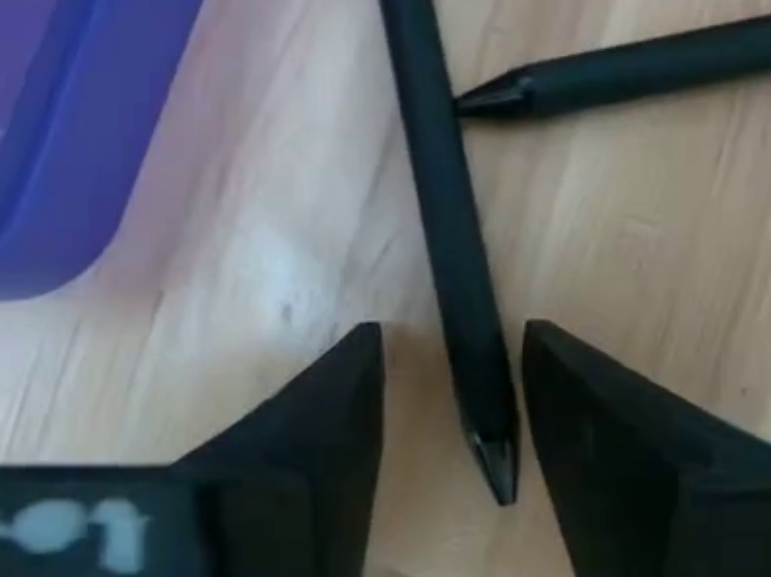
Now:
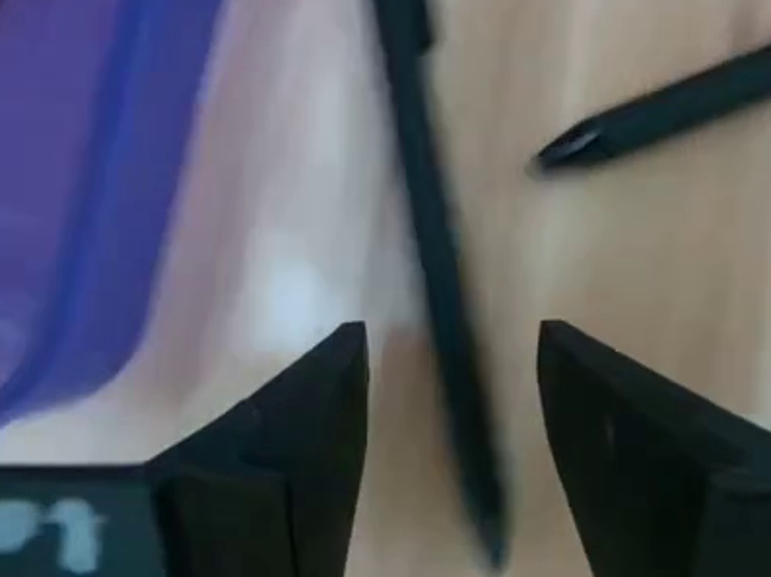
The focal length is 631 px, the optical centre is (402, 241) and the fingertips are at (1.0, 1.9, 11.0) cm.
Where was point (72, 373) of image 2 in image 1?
[24, 267]
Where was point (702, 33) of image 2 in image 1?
out of view
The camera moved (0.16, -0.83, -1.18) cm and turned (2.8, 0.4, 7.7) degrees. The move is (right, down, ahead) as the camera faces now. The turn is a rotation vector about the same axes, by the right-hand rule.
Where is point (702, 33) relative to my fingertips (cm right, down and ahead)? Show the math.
In image 1: out of view, so can't triangulate
Depth by eye ≈ 12.6 cm
Right of the camera = (x - centre x) * depth / focal length = (702 - 402) * 12.6 / 631 = 6.0 cm
Down from the camera = (y - centre y) * depth / focal length = (33 - 241) * 12.6 / 631 = -4.2 cm
From the fingertips = (right, down, depth) - fingertips = (6.0, -4.2, 12.6) - (1.0, 1.9, 11.0) = (5.0, -6.1, 1.6) cm
Between the fingers? no
